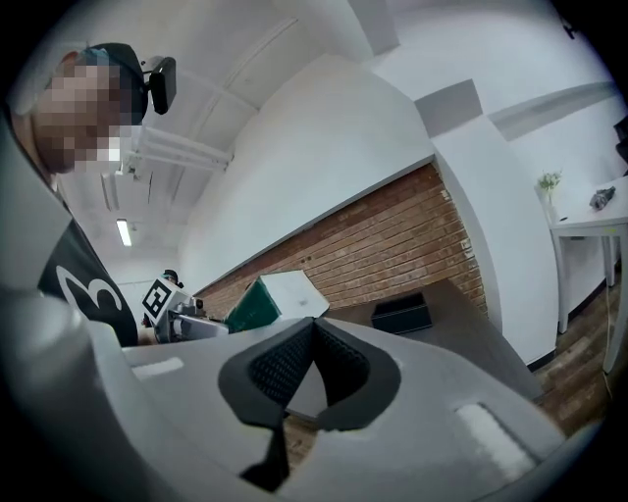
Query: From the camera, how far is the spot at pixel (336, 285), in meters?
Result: 1.069 m.
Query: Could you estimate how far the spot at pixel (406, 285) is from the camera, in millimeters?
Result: 811 mm.
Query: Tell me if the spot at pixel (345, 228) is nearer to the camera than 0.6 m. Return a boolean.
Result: False
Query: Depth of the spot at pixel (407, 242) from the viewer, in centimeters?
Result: 80.3 cm.
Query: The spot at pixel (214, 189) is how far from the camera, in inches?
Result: 73.7 in.
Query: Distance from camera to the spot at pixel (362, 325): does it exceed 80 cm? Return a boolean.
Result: False
